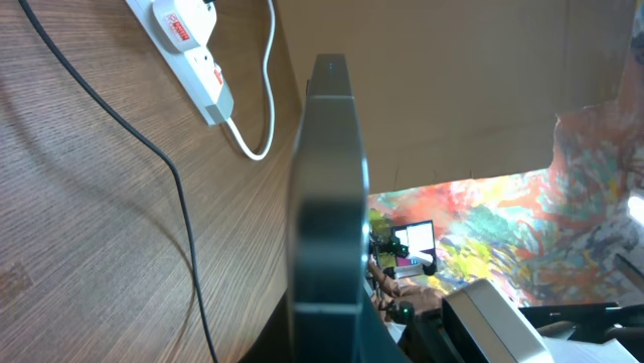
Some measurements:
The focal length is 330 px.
Query: Does point [160, 106] appear deeper in the image than point [546, 153]? Format: JSON
Result: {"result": false}
Query: Can you measure point [549, 217] to point [583, 93]? Use inches. No need to be exact. Format: JSON
Result: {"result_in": 81}
Query: Tell me which of point [397, 183] and point [155, 275] is more distant from the lens. Format: JSON
Result: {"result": "point [397, 183]"}
Query: i need the depth for point [622, 259]
Use inches. No need to be exact. Format: JSON
Result: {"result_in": 98}
Query: How much distance separates the camera from point [583, 93]? Use inches. No need to be exact. Format: JSON
Result: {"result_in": 32}
Query: distance camera point [549, 217]
Use inches. No need to be exact. Format: JSON
Result: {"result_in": 97}
Query: Give an estimate of the distance between point [155, 275] and point [622, 259]. Use inches. No need to be exact. Format: JSON
Result: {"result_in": 131}
